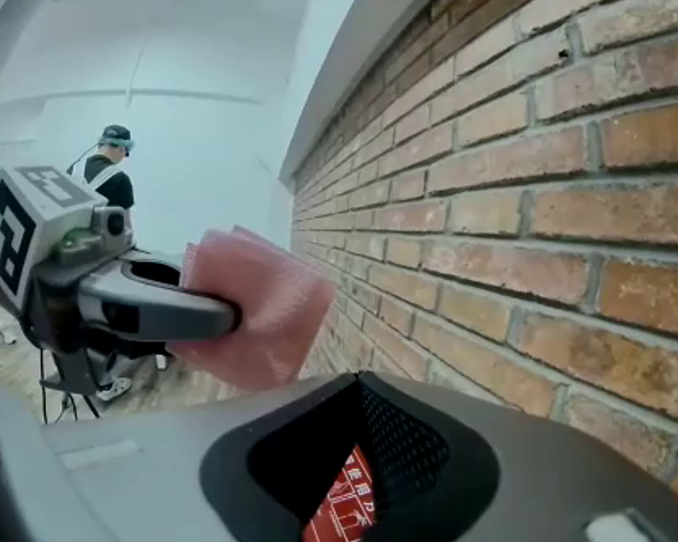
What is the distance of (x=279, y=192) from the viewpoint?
203.1 cm

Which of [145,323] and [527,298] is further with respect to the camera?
[527,298]

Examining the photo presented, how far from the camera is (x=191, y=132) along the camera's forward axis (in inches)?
70.68

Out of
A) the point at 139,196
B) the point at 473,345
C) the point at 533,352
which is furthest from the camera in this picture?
the point at 139,196

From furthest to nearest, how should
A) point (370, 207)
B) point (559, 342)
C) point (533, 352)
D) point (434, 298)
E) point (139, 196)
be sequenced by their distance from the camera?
point (139, 196)
point (370, 207)
point (434, 298)
point (533, 352)
point (559, 342)

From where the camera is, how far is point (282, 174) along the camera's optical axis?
1857 mm

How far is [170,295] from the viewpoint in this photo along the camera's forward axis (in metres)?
0.15

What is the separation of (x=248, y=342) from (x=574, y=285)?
26.9 cm

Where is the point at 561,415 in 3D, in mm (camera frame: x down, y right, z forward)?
(136, 195, 154)

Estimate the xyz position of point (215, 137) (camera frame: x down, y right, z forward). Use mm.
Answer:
(-1135, -1086, 1859)

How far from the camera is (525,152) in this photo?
0.20 metres

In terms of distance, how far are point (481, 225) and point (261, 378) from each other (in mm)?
277

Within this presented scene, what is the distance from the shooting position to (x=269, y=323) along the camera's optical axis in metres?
0.17

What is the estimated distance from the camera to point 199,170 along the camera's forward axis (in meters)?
1.87

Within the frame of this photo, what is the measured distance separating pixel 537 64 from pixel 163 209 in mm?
2406

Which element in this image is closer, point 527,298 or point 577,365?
point 577,365

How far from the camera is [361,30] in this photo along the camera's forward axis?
0.39m

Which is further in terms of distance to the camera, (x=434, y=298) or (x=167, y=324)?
(x=434, y=298)

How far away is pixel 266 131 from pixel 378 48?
5.993 ft

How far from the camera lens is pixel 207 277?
171 mm

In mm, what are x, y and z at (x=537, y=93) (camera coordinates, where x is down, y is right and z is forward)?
(-183, 203, 170)

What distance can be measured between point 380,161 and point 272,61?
7.638ft

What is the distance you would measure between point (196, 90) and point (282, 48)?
3.050 ft
